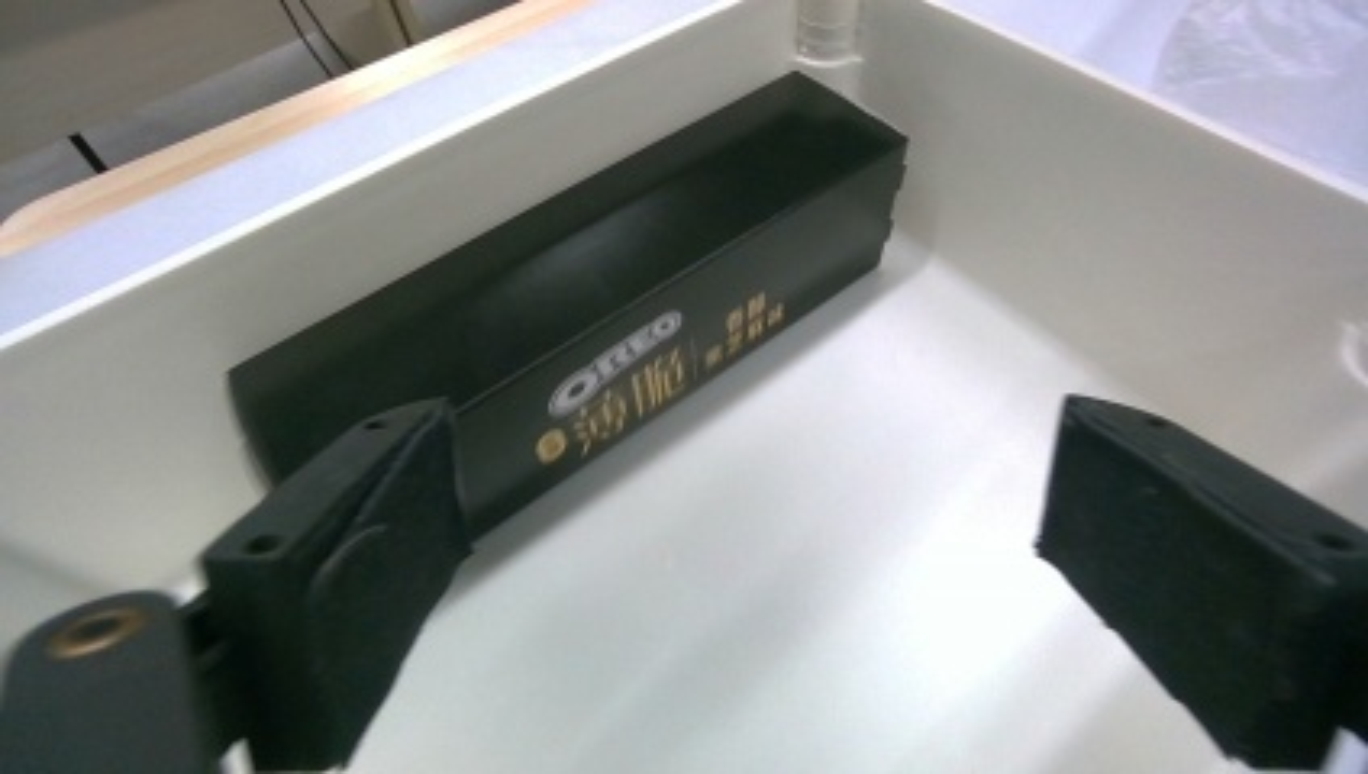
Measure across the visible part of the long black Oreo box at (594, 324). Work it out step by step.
Physical size ≈ 6.6 cm
Endpoints: (533, 211), (646, 421)
Size in the image = sqrt((646 - 533)^2 + (421 - 211)^2) = 238 px
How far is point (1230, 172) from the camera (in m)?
0.157
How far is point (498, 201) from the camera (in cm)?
19.1
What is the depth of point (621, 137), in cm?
20.2
